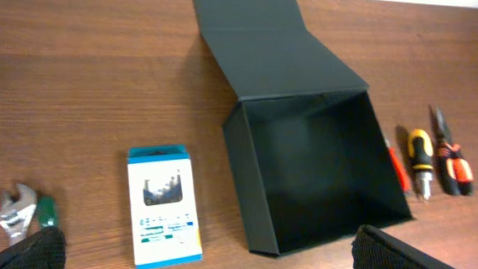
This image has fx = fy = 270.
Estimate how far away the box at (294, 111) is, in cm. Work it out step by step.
Real size ≈ 21.2 cm
Endpoints: (224, 127), (367, 95)
Apparent size = √((367 - 224)² + (127 - 95)²) = 147 px
Distance from the camera = focal length · real size / apparent size = 270 · 21.2 / 147 = 38.9 cm
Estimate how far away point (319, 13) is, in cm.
51.8
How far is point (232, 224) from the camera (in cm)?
36.2
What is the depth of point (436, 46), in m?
0.57
